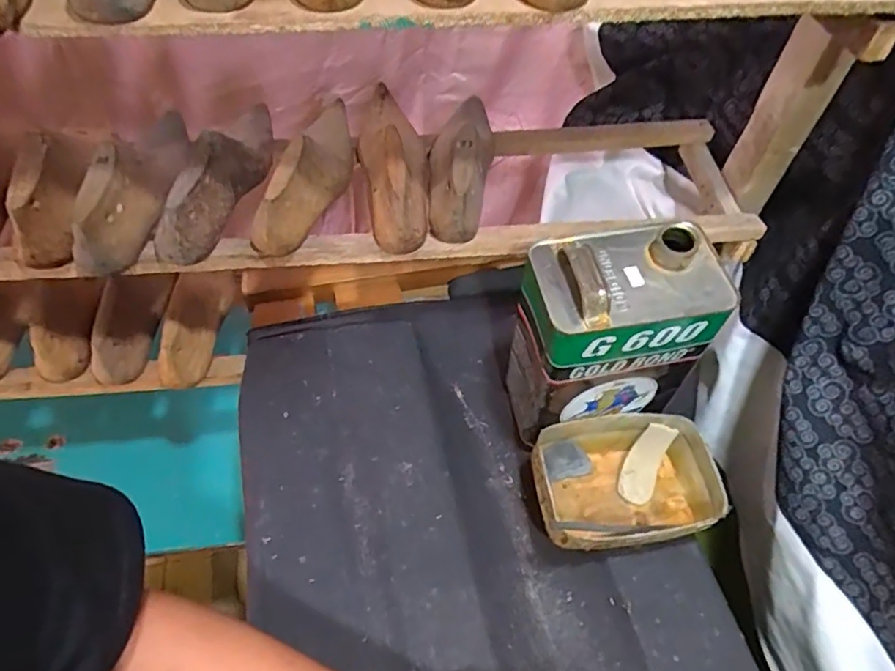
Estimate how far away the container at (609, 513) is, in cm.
60.9
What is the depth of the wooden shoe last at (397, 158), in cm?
63.9
